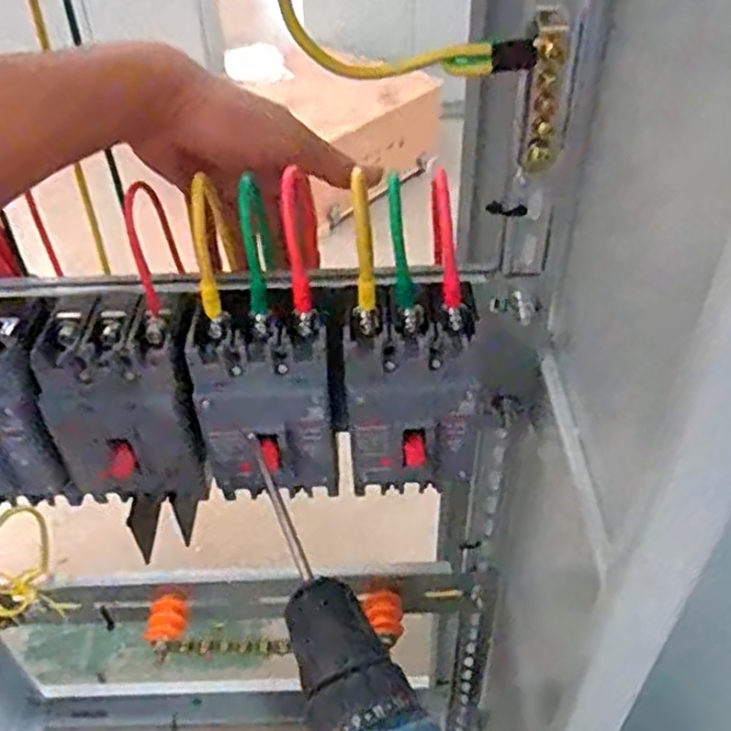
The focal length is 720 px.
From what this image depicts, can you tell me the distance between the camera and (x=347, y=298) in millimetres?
405

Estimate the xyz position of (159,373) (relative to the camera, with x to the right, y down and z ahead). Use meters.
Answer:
(-0.112, 0.004, 0.393)

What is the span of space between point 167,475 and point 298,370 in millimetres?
110

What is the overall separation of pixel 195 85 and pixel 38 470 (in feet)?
0.80

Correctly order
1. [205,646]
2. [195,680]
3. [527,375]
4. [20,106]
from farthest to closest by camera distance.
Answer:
[195,680] → [205,646] → [527,375] → [20,106]

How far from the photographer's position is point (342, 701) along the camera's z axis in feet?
0.97

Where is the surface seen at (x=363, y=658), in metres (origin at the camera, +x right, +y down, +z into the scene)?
(-0.001, 0.126, 0.309)

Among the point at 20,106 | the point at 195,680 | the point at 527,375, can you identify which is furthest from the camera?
the point at 195,680

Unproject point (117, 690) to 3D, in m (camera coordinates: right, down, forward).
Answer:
(-0.395, 0.517, 1.153)

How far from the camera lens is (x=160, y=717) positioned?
1152 millimetres

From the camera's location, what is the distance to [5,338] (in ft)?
1.33

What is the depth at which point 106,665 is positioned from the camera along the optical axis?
1.19 meters

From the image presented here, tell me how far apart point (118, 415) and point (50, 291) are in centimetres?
8.7

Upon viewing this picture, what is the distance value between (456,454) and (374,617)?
0.865 feet

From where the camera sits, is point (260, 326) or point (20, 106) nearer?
point (20, 106)

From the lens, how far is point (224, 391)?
0.40 metres

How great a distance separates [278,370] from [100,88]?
16.2 cm

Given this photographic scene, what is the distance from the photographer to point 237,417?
0.40 m

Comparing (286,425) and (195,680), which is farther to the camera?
(195,680)

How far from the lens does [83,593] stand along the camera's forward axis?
644mm

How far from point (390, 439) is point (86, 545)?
2.307 feet

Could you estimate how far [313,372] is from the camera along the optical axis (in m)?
0.40

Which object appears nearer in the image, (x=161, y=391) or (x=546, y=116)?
(x=546, y=116)
